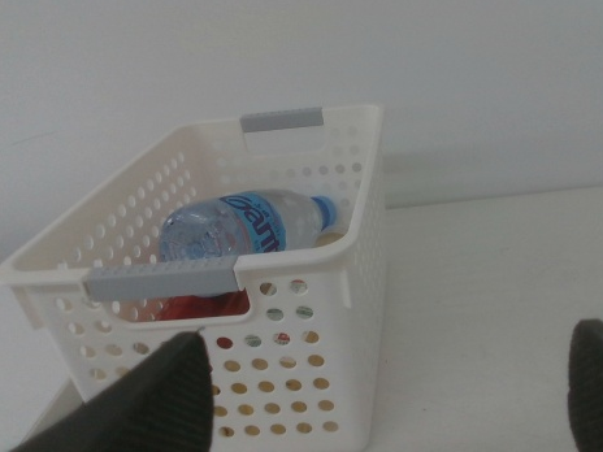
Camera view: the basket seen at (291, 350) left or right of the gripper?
left
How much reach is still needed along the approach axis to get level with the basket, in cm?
15.3
